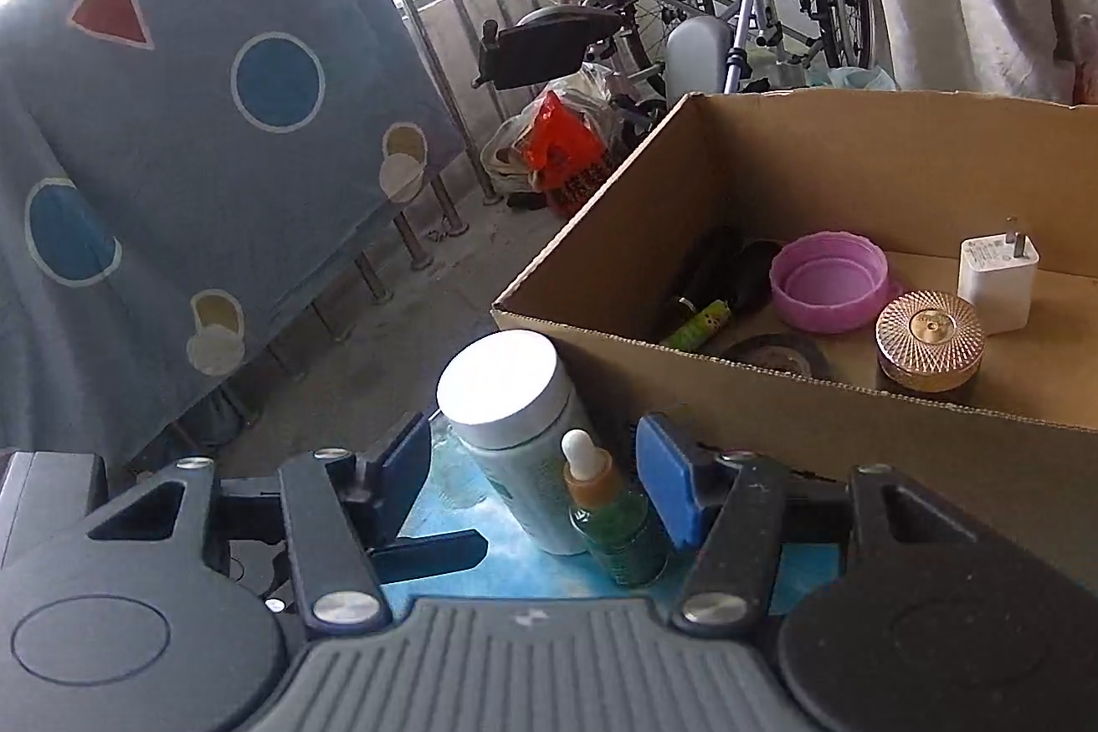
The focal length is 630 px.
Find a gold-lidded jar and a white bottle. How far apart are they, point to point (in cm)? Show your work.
Gold-lidded jar: pixel (929, 335), depth ≈ 25.9 cm
White bottle: pixel (510, 403), depth ≈ 24.3 cm
Offset in the image plane ≈ 20.2 cm
Depth offset = 25.9 − 24.3 = 1.6 cm
Distance = √(offset in the image plane² + depth offset²) = √(20.2² + 1.6²) = 20.3 cm
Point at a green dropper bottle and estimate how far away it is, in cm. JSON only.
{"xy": [617, 520], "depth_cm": 23.8}
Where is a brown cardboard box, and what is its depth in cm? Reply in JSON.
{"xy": [864, 154], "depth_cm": 34.2}
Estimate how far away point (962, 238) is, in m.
0.33
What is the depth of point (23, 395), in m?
0.89
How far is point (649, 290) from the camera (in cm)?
36.5
